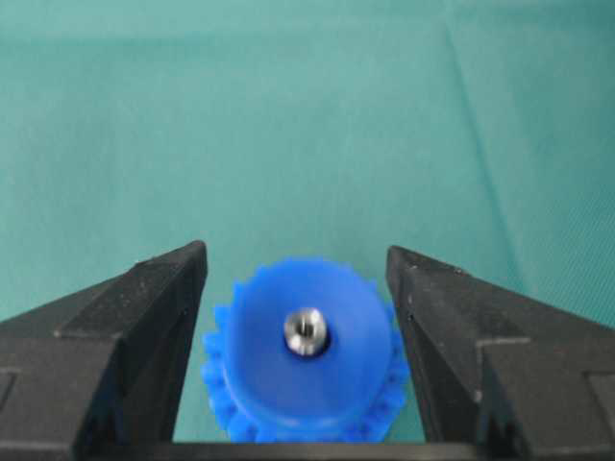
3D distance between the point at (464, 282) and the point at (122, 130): 18cm.
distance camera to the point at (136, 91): 27cm.
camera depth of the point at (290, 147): 26cm.
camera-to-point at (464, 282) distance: 12cm.
